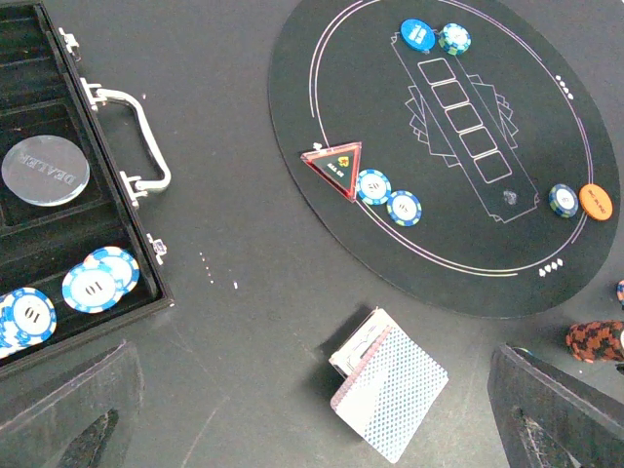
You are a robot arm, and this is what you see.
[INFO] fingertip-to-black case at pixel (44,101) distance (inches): 14.4
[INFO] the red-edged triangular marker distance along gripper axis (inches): 12.6
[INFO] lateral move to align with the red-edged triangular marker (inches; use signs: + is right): 0.8
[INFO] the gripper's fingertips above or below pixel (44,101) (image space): below
